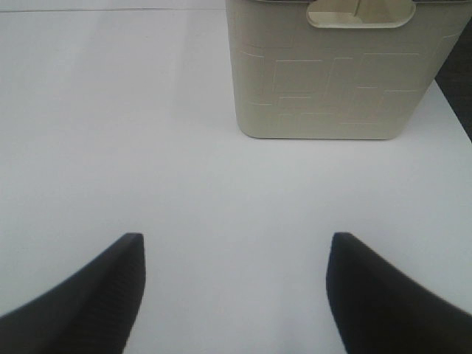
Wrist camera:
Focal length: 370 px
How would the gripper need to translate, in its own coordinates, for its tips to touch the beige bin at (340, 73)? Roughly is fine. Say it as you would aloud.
one hundred eleven millimetres to the right / twenty-five millimetres up / two hundred eighty millimetres forward
